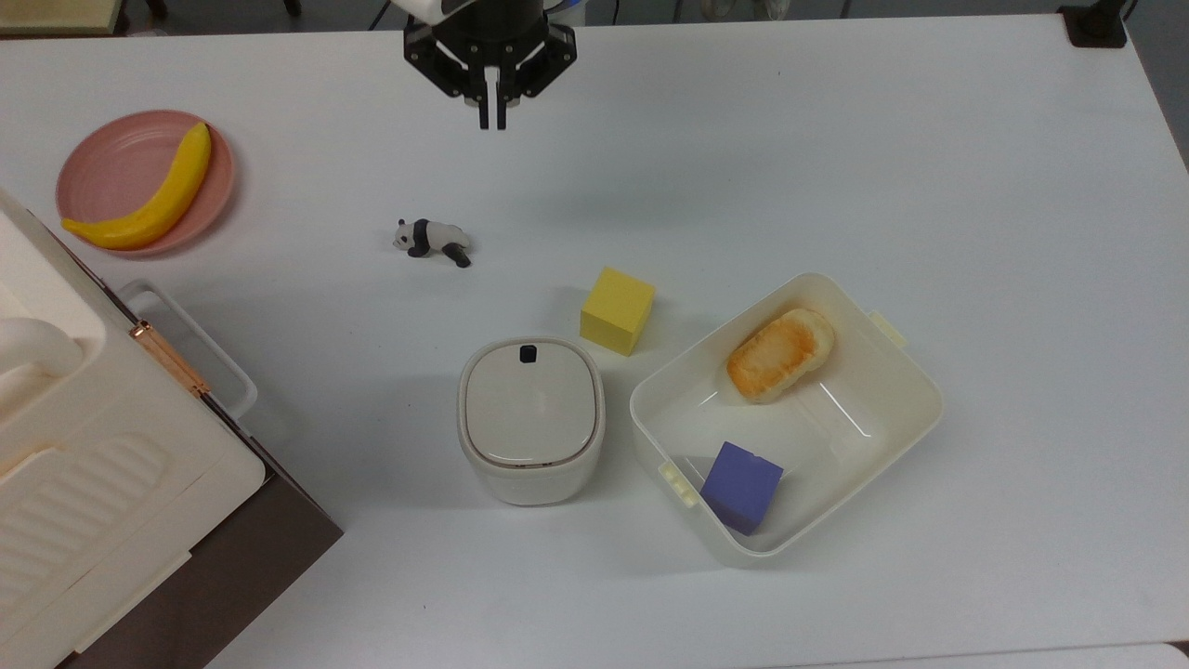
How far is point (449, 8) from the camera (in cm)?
50.0
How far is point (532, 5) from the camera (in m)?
0.563
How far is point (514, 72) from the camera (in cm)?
63.2
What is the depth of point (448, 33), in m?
0.598
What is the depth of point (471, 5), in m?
0.544
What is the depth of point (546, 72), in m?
0.642
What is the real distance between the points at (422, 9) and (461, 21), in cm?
7.8
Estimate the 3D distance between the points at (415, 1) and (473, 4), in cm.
6.7
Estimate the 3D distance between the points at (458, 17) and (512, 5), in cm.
3.9
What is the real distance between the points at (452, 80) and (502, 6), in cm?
11.0
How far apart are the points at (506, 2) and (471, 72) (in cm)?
9.4
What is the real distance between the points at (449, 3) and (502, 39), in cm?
8.1
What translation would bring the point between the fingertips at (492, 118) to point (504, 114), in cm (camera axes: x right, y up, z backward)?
1.2, -0.2, 2.0
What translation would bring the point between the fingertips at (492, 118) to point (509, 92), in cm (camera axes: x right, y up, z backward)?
1.9, 0.9, 4.7
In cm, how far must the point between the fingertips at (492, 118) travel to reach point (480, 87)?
5.5
